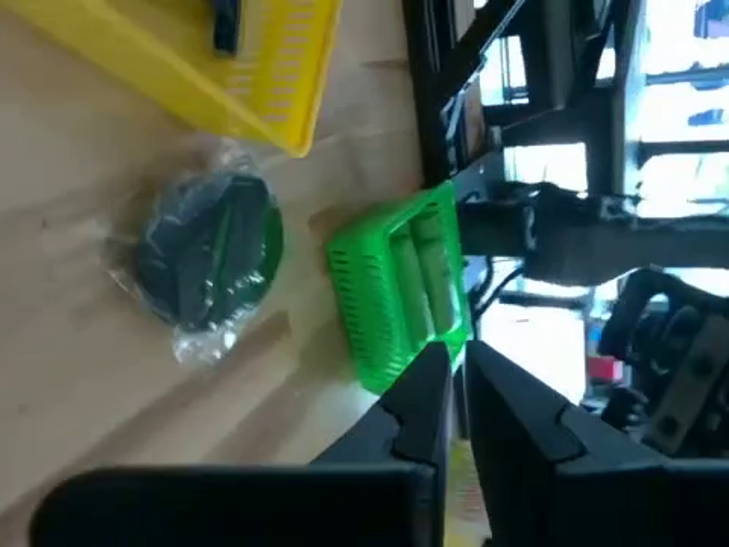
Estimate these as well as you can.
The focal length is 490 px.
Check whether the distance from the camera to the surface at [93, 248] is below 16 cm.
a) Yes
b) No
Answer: b
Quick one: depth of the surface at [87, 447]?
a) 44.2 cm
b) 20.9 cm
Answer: b
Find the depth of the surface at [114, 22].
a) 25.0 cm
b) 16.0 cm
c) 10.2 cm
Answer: b
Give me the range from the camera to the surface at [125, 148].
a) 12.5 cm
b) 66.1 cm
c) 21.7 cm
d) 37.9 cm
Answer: c
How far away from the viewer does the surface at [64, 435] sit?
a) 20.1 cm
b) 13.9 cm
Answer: a
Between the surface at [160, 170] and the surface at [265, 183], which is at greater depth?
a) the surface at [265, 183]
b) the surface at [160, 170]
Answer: a
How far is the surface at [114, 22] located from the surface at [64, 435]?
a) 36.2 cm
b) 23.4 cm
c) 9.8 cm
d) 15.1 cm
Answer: d
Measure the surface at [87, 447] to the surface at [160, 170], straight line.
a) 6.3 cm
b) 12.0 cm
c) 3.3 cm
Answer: b
